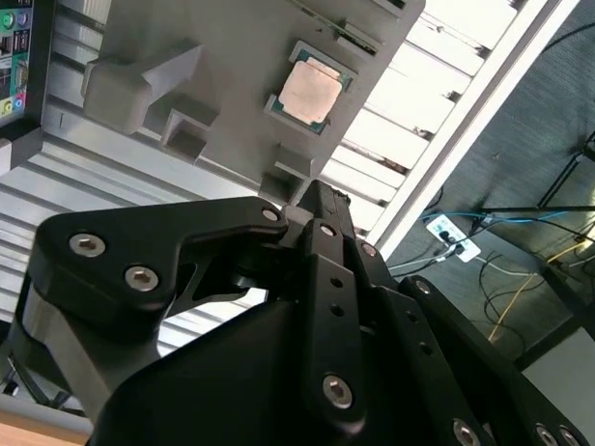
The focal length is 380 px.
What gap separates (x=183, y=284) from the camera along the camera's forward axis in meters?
0.100

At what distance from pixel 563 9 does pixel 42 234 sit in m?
0.376

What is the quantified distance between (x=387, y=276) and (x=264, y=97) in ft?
0.827

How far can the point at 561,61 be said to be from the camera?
1.062 m

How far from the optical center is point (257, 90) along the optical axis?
33.0cm

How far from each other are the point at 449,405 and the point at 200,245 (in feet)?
0.211

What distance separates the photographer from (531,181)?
125.4 cm

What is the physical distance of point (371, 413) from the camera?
0.234 ft

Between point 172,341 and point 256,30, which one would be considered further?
point 172,341

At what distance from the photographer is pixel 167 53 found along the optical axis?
0.262 m

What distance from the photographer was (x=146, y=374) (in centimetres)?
6.0

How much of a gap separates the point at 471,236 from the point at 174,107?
1237 mm

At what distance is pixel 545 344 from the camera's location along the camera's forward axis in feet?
5.300

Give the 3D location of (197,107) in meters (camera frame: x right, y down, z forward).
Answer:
(-0.086, -0.100, 0.329)

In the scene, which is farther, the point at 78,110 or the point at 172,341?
the point at 172,341

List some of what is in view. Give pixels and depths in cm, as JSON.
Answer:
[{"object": "cpu", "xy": [310, 92], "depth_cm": 31.4}]

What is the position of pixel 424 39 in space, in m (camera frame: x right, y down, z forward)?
(0.104, -0.150, 0.310)

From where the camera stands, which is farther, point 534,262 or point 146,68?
point 534,262
